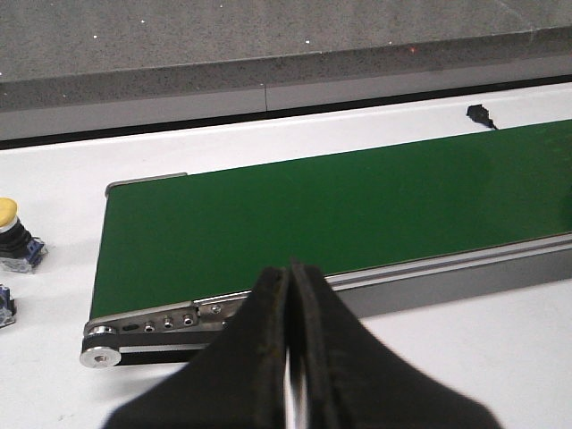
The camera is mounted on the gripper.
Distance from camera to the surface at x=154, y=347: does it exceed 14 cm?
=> yes
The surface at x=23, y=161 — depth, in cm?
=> 57.5 cm
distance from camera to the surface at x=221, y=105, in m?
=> 0.612 m
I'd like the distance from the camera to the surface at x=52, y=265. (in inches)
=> 17.7 in
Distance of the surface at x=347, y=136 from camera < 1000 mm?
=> yes
